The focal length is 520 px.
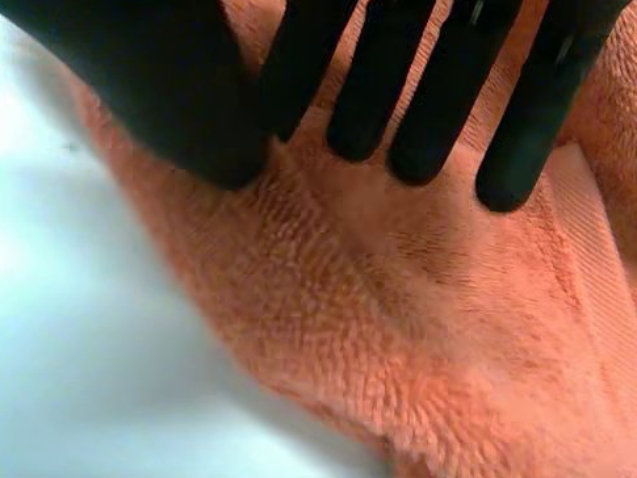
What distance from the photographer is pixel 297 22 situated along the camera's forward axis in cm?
13.1

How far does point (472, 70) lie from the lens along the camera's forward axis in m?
0.131

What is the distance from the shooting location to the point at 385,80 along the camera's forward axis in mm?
137

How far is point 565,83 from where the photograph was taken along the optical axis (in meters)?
0.122

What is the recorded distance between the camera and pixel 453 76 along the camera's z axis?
0.429ft

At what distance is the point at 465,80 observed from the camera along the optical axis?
0.431 ft
